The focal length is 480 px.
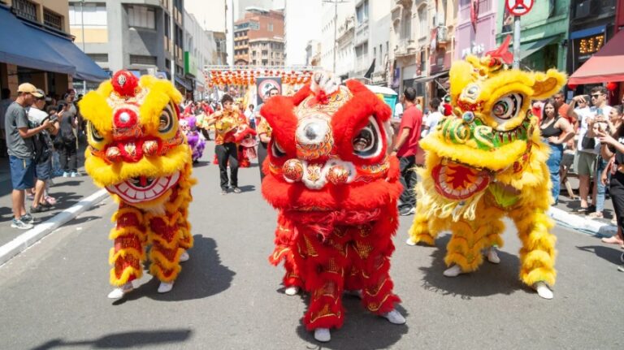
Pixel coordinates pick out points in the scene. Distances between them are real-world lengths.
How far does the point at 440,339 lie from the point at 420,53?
25.3m

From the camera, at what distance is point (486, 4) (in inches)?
779

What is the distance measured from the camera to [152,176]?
4176 mm

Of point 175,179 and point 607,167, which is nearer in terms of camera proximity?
point 175,179

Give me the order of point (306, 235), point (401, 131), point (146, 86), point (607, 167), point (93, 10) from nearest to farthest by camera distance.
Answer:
point (306, 235)
point (146, 86)
point (607, 167)
point (401, 131)
point (93, 10)

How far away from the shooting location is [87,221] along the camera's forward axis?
7.47m

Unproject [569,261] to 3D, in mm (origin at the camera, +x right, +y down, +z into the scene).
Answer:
(2946, 996, 5539)

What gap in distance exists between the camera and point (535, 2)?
16.4 m

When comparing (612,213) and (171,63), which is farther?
(171,63)

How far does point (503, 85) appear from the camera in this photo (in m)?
4.12

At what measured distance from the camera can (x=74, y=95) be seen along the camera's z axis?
12.5 m

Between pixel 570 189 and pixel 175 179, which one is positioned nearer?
pixel 175 179

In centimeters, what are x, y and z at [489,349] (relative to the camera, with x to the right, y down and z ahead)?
(129, 127, 351)

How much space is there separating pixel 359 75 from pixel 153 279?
40.4 meters

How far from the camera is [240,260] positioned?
5.51 meters

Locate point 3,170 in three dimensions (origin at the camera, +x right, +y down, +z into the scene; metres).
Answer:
(-7.46, -0.12, 11.70)

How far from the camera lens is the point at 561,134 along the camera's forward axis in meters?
7.95

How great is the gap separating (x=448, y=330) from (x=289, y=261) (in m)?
1.49

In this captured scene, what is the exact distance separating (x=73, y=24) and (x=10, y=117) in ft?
99.3

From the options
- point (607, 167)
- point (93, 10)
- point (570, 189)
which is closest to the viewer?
point (607, 167)

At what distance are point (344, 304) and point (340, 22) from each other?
5484cm

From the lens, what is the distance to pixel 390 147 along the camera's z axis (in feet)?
11.8

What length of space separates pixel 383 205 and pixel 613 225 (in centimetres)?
503
